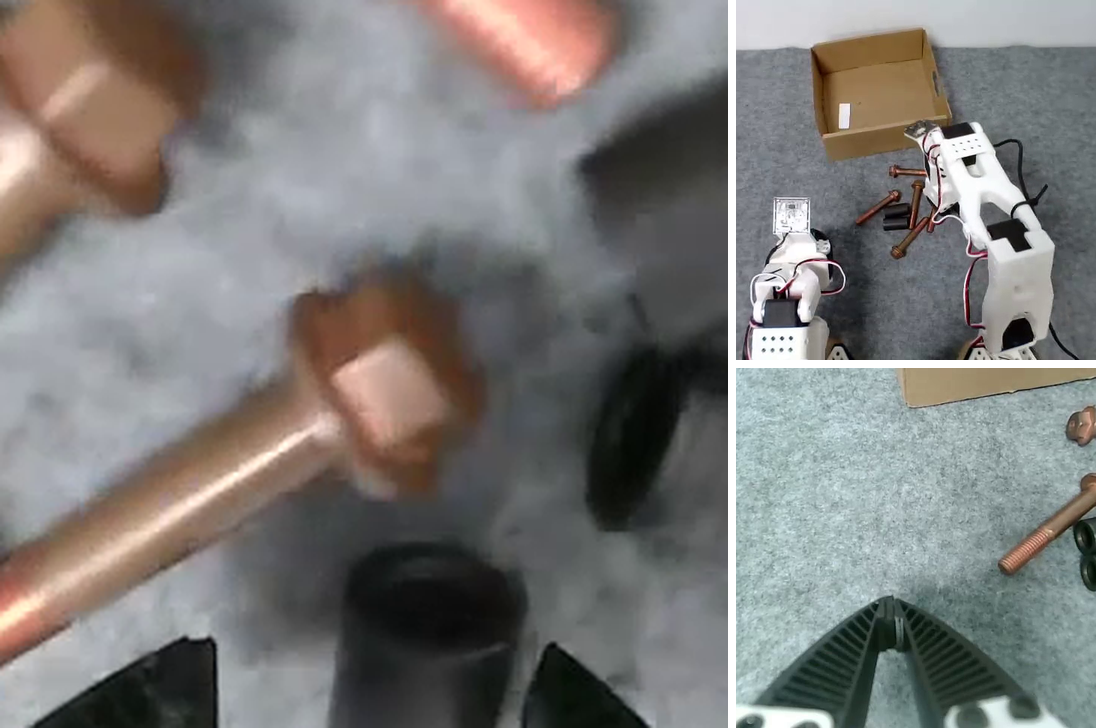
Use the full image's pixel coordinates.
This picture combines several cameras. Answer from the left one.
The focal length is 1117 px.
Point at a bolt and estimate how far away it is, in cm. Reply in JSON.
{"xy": [229, 481], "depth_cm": 10.4}
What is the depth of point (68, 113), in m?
0.084
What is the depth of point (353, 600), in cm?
11.6
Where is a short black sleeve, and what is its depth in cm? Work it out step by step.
Location: (415, 704)
Opposite edges: (331, 703), (499, 724)
Span in pixels = √((499 − 331)² + (724 − 703)²) = 169 px
Physical span ≈ 1.8 cm
Distance from the camera = focal length × physical span / span in pixels = 1117 × 1.8 / 169 = 11.9 cm
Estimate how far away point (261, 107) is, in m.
0.098
